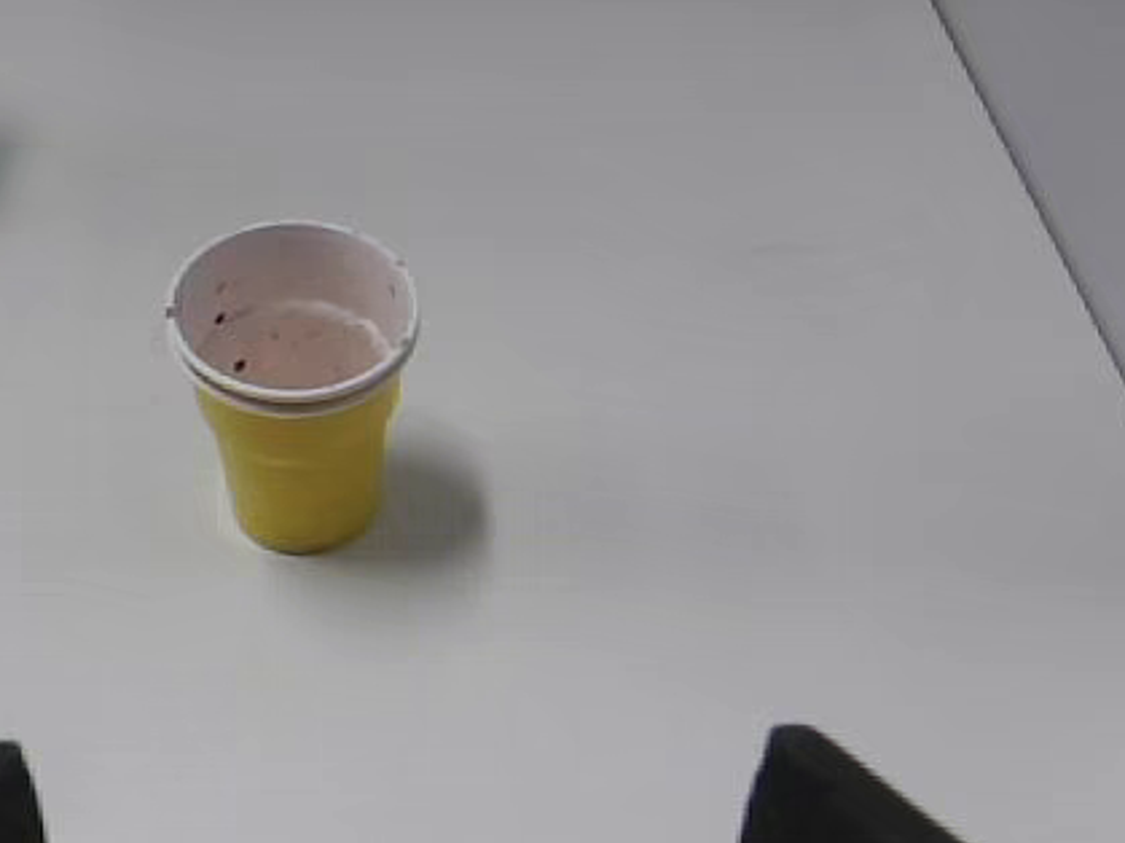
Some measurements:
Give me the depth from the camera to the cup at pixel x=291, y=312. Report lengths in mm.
397 mm
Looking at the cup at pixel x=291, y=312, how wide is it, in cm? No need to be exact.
6 cm
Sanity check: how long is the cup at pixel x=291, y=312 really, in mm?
92 mm
